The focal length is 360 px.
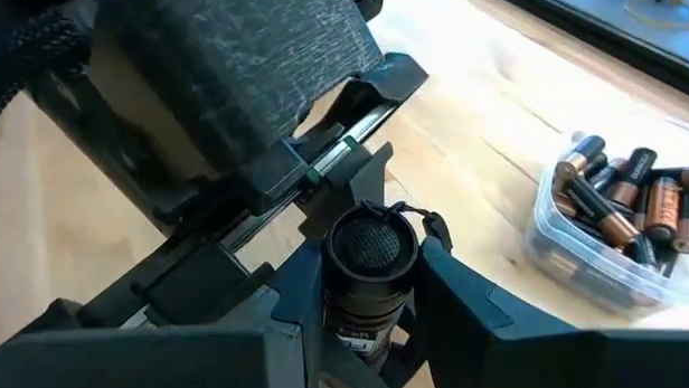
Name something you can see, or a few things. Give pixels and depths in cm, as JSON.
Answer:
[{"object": "small black flashlight", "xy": [370, 274], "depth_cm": 9.7}]

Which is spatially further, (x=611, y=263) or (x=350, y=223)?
(x=611, y=263)

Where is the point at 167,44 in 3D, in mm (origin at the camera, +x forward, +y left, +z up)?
(73, 36, 31)

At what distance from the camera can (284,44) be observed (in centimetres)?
8.7

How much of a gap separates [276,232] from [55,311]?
5.23 inches

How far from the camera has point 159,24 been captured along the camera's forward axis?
0.071 m

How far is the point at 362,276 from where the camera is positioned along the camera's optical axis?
0.298 ft

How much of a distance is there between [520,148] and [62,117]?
0.287 m

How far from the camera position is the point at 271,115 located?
0.280ft

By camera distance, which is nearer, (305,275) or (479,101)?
(305,275)

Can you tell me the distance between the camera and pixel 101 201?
24.5 cm

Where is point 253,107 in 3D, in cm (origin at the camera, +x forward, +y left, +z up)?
(8.3, 2.1, 2.0)

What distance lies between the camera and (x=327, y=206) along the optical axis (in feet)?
0.493

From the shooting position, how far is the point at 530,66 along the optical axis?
359 mm

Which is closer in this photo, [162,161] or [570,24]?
[162,161]

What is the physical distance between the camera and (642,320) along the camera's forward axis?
20.2 cm

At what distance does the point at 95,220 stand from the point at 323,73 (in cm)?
21.9

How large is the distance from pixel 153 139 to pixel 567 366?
0.101 m
